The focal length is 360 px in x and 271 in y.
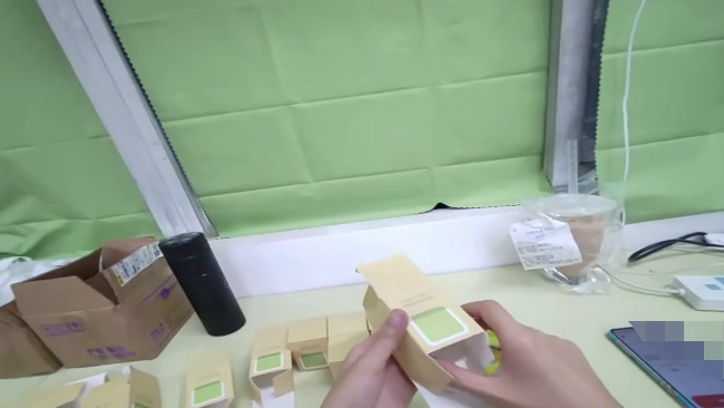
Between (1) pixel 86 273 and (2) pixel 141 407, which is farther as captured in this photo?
(1) pixel 86 273

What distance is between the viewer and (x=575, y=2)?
1.869 feet

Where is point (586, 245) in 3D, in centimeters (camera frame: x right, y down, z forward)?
(35.6, 8.8, 56.5)

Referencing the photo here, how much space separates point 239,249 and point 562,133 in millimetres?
645

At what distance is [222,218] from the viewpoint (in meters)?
0.756

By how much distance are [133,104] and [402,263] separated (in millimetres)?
583

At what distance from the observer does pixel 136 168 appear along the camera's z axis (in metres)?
0.643

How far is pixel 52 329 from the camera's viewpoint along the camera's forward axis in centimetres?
50.3

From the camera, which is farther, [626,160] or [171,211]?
[171,211]

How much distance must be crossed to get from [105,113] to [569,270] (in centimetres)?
83.1

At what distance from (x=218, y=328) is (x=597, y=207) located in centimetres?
63.8

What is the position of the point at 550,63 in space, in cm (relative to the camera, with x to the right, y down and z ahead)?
(31.8, -31.0, 63.0)

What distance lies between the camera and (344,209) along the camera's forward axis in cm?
75.8

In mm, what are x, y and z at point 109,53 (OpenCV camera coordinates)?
(-392, -308, 573)

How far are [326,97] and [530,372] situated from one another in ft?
1.936

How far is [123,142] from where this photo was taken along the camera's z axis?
0.622 m

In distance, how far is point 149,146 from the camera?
0.628m

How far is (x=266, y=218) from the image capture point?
0.758 meters

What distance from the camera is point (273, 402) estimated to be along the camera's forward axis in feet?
1.313

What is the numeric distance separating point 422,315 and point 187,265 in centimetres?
39.1
